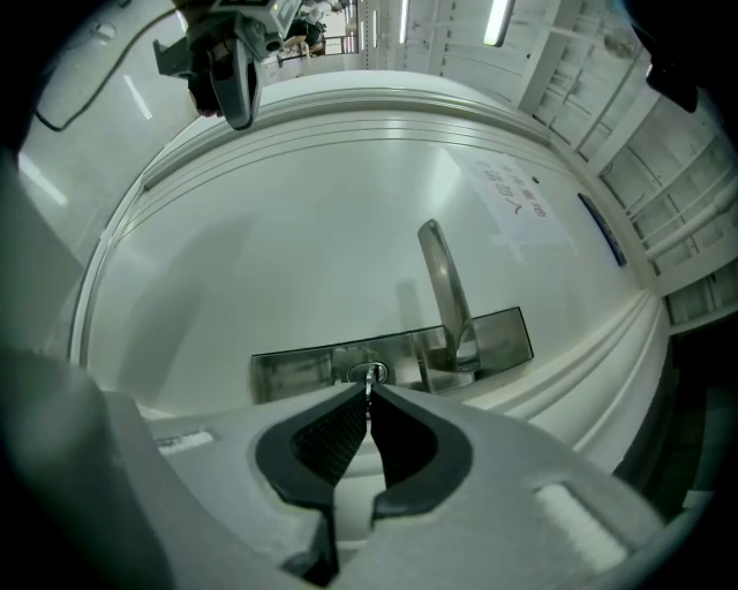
camera proximity the point at 292,319 vs the point at 439,191	point at 292,319
sensor-to-point at 385,369 distance (mm)	158
nearest pick (the point at 210,309, the point at 383,195)	point at 210,309
distant one of the point at 468,242, the point at 368,305	point at 468,242
